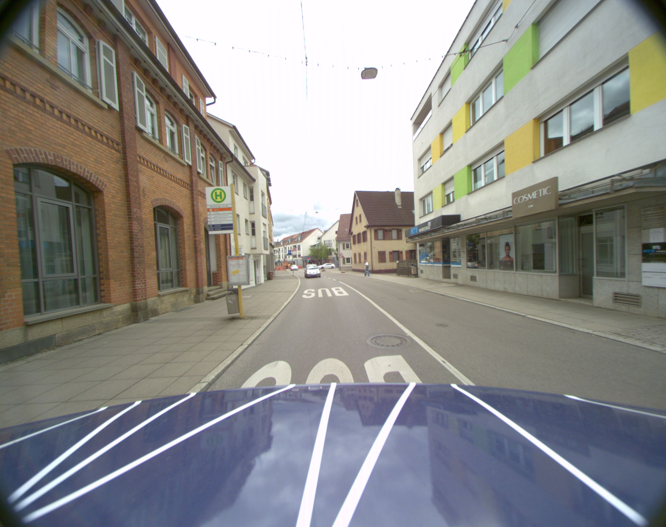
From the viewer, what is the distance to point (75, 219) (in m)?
5.73

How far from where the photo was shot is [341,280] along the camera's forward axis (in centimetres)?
2029

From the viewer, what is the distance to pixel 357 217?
32925 mm

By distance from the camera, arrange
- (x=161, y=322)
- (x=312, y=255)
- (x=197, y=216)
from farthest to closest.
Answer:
(x=312, y=255) > (x=197, y=216) > (x=161, y=322)

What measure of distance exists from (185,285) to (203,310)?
1316mm

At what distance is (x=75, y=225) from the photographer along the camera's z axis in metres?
5.77

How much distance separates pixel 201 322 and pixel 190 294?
3.22 metres

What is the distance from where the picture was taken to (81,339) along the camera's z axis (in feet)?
17.1

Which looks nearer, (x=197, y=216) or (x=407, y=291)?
(x=197, y=216)

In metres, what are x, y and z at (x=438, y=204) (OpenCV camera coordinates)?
(6.53, -3.84, 14.70)

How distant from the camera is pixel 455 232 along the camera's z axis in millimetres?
11119

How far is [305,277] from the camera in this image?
94.5 feet

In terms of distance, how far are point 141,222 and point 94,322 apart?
313 centimetres

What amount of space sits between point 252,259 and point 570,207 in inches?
704

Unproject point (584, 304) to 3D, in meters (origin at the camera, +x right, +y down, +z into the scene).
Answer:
(7.05, 1.07, 6.58)

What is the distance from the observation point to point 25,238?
14.8 feet

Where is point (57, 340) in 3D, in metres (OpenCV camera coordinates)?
(-5.63, 1.51, 4.77)

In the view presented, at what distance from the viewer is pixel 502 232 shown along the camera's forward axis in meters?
10.4

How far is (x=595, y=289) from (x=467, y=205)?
6542 mm

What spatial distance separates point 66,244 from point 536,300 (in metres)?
13.1

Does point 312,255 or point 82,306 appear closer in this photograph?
point 82,306

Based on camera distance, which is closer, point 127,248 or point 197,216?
point 127,248

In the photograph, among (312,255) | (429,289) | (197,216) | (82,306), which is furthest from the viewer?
(312,255)
